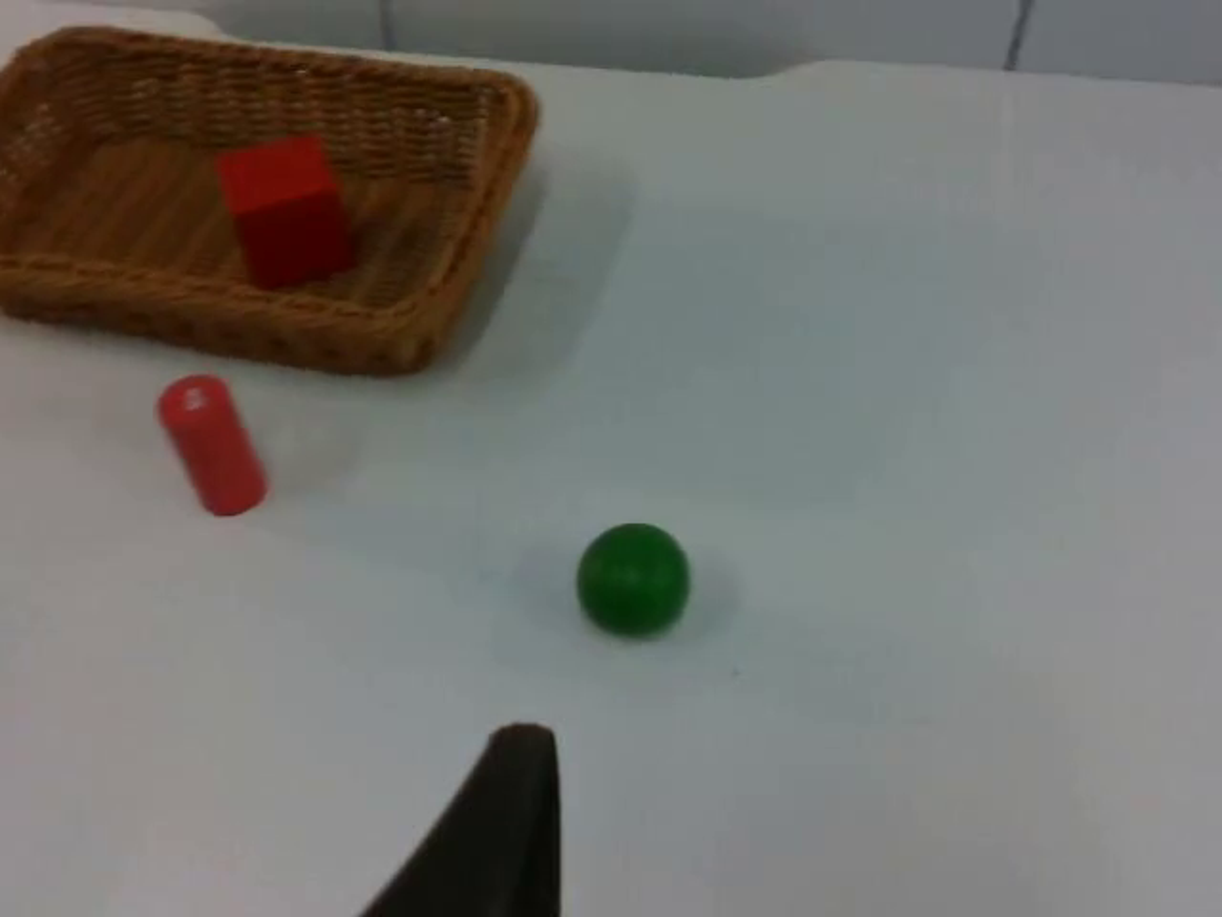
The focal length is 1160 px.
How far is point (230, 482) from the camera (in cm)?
49.3
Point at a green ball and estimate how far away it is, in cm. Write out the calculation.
Location: (631, 579)
Edges: (577, 581), (690, 581)
Size in the image = 690 - 577 = 113 px
Physical size ≈ 4.3 cm
Distance = focal length × physical size / size in the image = 1160 × 4.3 / 113 = 44.1 cm
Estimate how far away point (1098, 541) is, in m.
0.481
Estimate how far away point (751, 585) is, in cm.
47.3
